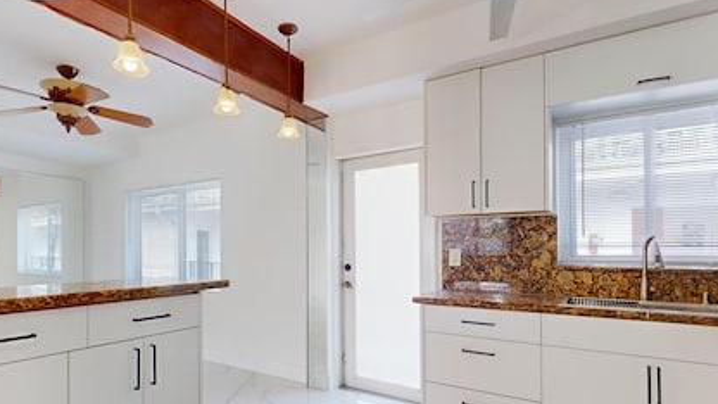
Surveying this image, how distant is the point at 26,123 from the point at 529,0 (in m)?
4.56

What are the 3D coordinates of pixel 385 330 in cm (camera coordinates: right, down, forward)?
(20, 108, 368)

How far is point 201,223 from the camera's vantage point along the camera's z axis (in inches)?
187

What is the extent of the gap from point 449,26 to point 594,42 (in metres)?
0.78

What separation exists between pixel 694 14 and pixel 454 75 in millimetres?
1144

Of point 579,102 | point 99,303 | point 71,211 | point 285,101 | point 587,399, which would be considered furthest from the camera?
point 71,211

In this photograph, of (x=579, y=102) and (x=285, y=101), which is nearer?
(x=579, y=102)

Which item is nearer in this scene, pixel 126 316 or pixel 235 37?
pixel 126 316

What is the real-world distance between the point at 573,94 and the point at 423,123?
919 mm

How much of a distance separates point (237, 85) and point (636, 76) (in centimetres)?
228

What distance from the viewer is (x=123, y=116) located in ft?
10.7

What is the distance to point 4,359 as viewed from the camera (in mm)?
1244

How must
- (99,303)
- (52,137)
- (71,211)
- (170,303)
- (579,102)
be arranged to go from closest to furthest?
(99,303)
(170,303)
(579,102)
(52,137)
(71,211)

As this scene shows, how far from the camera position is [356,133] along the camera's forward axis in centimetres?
382

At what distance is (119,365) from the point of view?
1583 millimetres

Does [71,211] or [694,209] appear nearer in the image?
[694,209]

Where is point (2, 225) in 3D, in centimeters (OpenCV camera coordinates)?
(-518, 32, 572)

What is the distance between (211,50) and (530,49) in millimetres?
1831

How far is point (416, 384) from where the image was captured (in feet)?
11.4

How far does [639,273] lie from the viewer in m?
2.80

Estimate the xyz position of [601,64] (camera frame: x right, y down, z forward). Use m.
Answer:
(1.26, -0.71, 2.69)

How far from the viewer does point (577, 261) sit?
3.02m

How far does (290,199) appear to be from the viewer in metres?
4.05
